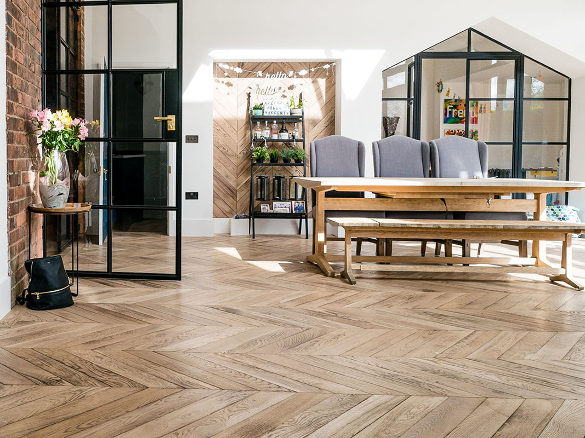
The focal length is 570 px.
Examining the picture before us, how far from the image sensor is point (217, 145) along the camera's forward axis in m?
7.30

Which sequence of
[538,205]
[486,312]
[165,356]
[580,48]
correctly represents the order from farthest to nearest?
[580,48] > [538,205] > [486,312] > [165,356]

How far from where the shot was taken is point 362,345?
262cm

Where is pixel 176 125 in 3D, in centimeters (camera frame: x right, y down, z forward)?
(-80, -65, 391)

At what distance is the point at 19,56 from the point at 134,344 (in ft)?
6.17

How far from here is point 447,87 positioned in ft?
24.7

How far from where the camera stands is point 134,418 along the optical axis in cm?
182

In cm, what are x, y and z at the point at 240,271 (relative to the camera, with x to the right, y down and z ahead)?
(-41, 42, 454)

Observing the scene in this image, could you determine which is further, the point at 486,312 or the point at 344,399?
the point at 486,312

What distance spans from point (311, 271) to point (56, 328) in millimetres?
2202

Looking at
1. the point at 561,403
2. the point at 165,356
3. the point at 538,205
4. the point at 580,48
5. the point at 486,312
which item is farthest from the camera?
the point at 580,48

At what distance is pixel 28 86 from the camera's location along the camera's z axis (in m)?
3.49

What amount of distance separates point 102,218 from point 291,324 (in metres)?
1.75

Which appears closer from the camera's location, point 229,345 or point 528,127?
point 229,345

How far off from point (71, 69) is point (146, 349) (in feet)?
7.26

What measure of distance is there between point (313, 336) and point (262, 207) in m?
4.36

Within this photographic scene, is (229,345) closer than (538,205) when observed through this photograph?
Yes

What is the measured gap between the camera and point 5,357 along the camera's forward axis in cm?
237

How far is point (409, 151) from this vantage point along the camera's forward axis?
5.46 meters

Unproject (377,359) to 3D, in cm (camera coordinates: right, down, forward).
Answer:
(36, 60, 241)

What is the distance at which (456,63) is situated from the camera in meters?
7.46

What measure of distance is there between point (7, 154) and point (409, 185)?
272cm

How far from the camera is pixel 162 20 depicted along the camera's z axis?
388 centimetres
